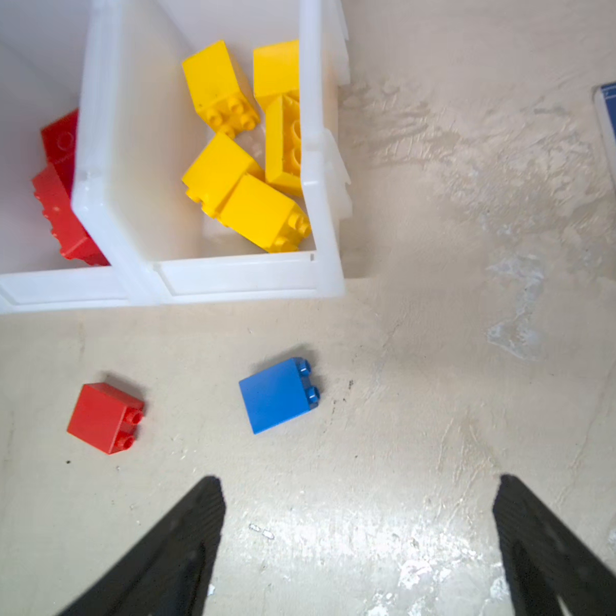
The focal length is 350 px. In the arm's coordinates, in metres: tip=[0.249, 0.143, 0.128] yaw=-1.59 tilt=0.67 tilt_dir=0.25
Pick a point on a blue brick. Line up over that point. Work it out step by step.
Blue brick: at (281, 394)
Where the gripper would land: (396, 429)
Error right in the image ≈ -0.067 m
Error up in the image ≈ 0.019 m
Image right, in the arm's axes = (cos(yaw), sin(yaw)) = (cos(-1.59), sin(-1.59)) = (-0.019, -1.000)
Image up, in the arm's axes = (-sin(yaw), cos(yaw)) = (1.000, -0.019)
Move = error right * image right + error up * image up = -0.067 * (-0.019, -1.000) + 0.019 * (1.000, -0.019) = (0.020, 0.067) m
Goal = tip + move = (0.249, 0.143) + (0.020, 0.067) = (0.269, 0.210) m
Length of the move = sqrt(0.020^2 + 0.067^2) = 0.070 m
Lined up before moving (within 0.02 m)? 0.070 >= 0.02, so no
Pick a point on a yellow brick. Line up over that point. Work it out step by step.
Yellow brick: at (219, 88)
Where the gripper would land: (396, 429)
Error right in the image ≈ -0.104 m
Error up in the image ≈ 0.197 m
Image right, in the arm's axes = (cos(yaw), sin(yaw)) = (cos(-1.59), sin(-1.59)) = (-0.019, -1.000)
Image up, in the arm's axes = (-sin(yaw), cos(yaw)) = (1.000, -0.019)
Move = error right * image right + error up * image up = -0.104 * (-0.019, -1.000) + 0.197 * (1.000, -0.019) = (0.199, 0.100) m
Goal = tip + move = (0.249, 0.143) + (0.199, 0.100) = (0.448, 0.243) m
Length of the move = sqrt(0.199^2 + 0.100^2) = 0.223 m
Lined up before moving (within 0.02 m)? 0.223 >= 0.02, so no
